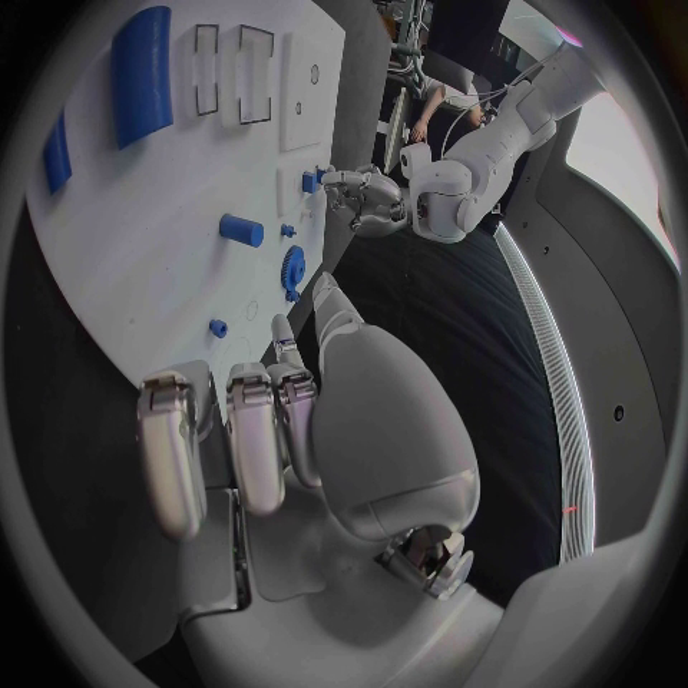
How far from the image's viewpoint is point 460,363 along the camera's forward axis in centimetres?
89.4

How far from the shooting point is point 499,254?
202.8 cm

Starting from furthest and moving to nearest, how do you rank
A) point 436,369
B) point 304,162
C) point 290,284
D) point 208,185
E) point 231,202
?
1. point 436,369
2. point 290,284
3. point 304,162
4. point 231,202
5. point 208,185

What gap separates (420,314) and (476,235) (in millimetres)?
2123

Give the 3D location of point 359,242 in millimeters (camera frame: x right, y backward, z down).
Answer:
(139, -1269, -564)

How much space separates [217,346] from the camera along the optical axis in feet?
0.586

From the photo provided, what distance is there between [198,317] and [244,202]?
0.097 meters

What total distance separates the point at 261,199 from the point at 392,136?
5.284ft

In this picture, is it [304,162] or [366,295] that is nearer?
[304,162]

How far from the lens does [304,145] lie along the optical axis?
201 millimetres

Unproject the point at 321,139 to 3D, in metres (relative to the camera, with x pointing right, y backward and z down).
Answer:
(-0.027, -0.239, -0.259)

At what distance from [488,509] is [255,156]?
3.498 feet

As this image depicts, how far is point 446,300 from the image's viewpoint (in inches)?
44.97

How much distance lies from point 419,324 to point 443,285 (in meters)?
0.470

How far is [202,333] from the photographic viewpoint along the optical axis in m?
0.152

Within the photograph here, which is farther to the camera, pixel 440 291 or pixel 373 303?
pixel 440 291

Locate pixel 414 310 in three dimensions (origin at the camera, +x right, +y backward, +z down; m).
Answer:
(0.425, -1.025, -0.151)

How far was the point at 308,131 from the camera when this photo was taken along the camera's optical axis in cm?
19.7

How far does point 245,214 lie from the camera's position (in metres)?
0.162

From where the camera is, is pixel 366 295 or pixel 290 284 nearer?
pixel 290 284

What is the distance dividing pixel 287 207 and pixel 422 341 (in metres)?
0.862

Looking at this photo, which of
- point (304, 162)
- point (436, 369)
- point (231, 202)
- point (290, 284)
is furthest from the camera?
point (436, 369)

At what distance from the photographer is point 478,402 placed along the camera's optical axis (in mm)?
790
